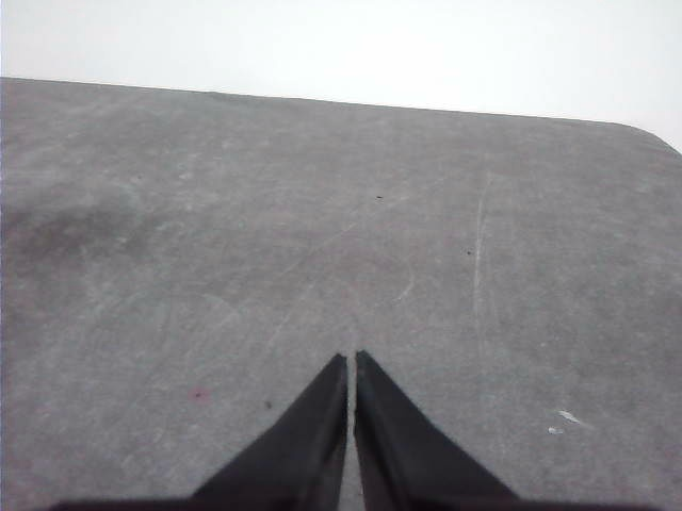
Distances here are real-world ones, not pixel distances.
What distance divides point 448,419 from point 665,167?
19.20 inches

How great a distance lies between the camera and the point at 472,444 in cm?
23.9

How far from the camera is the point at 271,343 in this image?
287 mm

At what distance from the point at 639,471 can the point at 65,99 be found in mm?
713

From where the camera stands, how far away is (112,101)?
0.63m

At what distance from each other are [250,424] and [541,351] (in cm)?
17.7

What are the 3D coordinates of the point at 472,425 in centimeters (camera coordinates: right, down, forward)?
(6.3, 8.8, 24.8)

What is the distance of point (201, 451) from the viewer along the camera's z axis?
0.23m

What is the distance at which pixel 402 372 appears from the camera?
10.83 inches

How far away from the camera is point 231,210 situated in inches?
16.39

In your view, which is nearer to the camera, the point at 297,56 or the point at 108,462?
the point at 108,462

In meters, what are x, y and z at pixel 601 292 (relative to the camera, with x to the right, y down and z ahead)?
(0.182, 0.028, 0.352)

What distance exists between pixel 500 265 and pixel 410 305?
3.62 inches

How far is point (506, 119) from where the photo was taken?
2.240 ft

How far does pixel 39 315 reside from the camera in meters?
0.29

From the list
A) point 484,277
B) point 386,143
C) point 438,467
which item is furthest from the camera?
point 386,143

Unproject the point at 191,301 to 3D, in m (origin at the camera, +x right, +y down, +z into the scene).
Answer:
(-0.103, 0.031, 0.312)

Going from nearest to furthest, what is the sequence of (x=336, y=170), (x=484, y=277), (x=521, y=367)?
(x=521, y=367) < (x=484, y=277) < (x=336, y=170)

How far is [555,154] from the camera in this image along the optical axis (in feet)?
1.90

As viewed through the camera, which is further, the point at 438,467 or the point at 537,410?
the point at 537,410

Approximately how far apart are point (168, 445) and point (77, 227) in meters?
0.23

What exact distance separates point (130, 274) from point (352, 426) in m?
0.21
